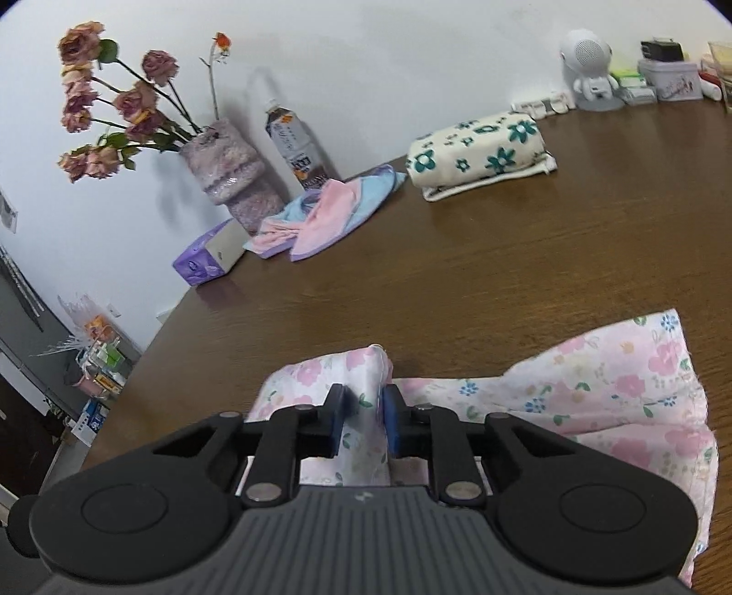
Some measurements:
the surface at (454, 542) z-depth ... 0.04 metres.
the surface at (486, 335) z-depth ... 0.21 metres.
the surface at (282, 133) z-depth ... 0.54 metres.
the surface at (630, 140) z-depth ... 0.27 metres.
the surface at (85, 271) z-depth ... 1.21 metres.
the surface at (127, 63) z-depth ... 0.49 metres.
